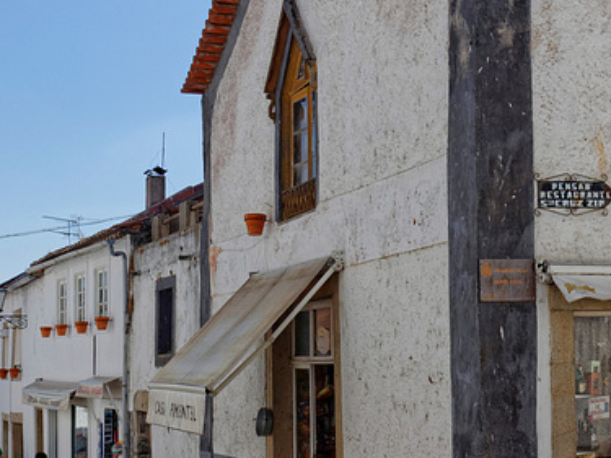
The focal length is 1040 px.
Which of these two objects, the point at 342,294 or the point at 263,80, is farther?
the point at 263,80

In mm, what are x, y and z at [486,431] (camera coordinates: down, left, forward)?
(1511, -1353, 7701)

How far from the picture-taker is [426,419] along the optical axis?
8534 millimetres

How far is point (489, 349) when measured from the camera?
778 cm

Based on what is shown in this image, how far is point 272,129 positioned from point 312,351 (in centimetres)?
276

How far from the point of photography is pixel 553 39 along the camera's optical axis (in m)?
8.19

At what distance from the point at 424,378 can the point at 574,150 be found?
7.25ft

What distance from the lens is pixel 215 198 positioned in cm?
1440

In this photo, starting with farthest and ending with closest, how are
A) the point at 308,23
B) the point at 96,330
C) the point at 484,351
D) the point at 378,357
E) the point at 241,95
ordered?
the point at 96,330
the point at 241,95
the point at 308,23
the point at 378,357
the point at 484,351

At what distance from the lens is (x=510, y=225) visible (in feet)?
26.0

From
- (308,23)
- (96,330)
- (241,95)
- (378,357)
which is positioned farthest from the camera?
(96,330)

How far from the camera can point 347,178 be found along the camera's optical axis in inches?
408

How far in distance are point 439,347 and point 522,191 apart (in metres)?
1.44

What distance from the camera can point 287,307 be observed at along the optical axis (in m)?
10.2

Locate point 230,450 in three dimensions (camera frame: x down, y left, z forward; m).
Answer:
(2.87, 0.97, 13.30)

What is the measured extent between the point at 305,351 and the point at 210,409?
275cm

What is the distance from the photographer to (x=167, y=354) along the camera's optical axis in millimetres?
16431

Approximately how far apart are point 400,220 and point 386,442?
1.98 metres

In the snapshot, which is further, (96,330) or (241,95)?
(96,330)

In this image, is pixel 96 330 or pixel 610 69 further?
pixel 96 330

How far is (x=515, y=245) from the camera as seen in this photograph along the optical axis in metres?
7.94

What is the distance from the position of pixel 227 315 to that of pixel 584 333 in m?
4.88

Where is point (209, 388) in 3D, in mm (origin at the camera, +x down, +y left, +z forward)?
(1515, 912, 9758)
